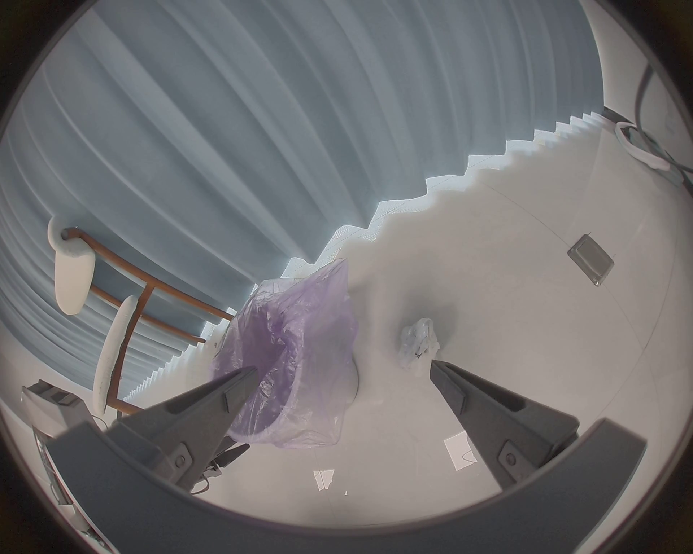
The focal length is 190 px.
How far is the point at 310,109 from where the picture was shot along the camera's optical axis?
13.90 inches

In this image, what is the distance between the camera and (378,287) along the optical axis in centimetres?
52.7

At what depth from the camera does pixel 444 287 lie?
1.409ft

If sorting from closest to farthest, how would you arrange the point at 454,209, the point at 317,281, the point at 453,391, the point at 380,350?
1. the point at 453,391
2. the point at 317,281
3. the point at 380,350
4. the point at 454,209

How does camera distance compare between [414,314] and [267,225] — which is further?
[267,225]

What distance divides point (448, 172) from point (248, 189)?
0.65 m

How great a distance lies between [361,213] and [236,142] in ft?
1.37

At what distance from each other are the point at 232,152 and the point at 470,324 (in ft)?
2.24

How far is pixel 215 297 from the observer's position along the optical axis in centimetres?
64.4

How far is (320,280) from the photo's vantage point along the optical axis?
27.5cm

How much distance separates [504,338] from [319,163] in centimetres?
61.6

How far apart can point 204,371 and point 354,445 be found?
2.563 feet

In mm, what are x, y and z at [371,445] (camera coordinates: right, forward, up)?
(56, 318, -366)

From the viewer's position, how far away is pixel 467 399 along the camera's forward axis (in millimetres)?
60

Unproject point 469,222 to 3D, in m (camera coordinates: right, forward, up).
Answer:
(0.366, 0.480, 0.163)

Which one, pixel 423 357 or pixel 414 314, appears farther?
pixel 414 314

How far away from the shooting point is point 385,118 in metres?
0.40

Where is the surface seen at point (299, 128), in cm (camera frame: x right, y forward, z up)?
(-11.6, 38.4, 37.2)

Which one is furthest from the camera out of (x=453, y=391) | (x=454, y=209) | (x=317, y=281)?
(x=454, y=209)

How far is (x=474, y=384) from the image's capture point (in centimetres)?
6.2

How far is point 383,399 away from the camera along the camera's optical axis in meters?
0.36

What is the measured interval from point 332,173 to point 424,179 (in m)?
0.31

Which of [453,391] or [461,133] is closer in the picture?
[453,391]
